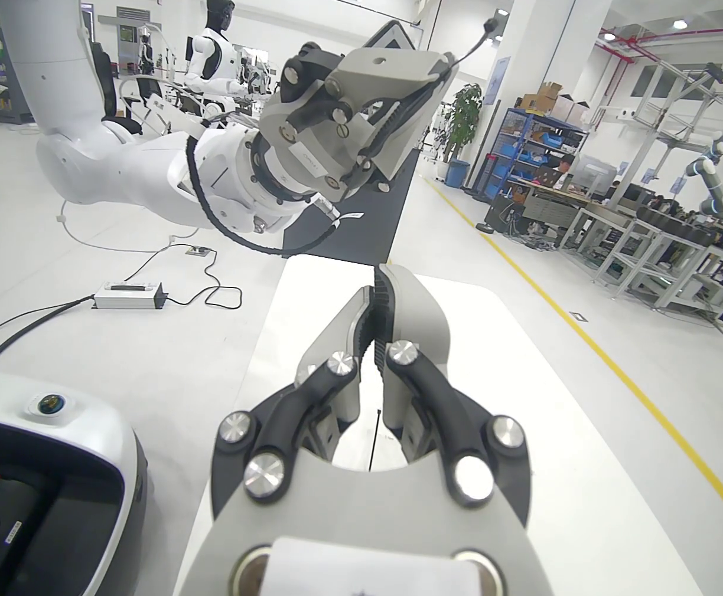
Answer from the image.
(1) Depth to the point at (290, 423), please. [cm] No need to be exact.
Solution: 7 centimeters.
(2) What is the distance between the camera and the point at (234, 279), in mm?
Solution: 1688 millimeters.
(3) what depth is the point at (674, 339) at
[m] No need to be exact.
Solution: 2.54 meters.
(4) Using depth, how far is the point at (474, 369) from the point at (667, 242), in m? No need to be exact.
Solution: 3.90 meters.
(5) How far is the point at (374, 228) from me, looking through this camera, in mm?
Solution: 1852 millimeters.
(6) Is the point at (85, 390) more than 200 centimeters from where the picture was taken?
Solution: No.
